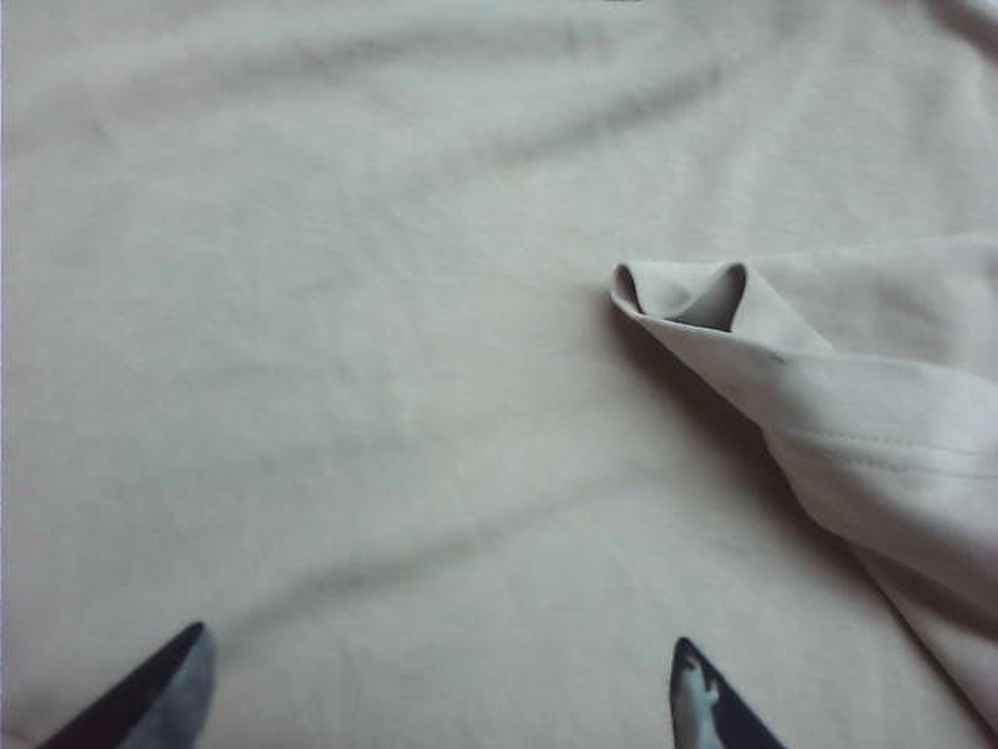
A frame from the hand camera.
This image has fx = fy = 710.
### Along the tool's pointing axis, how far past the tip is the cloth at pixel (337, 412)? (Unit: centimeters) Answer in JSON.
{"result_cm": 11.3}

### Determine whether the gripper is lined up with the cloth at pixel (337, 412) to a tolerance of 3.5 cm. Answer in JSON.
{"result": false}

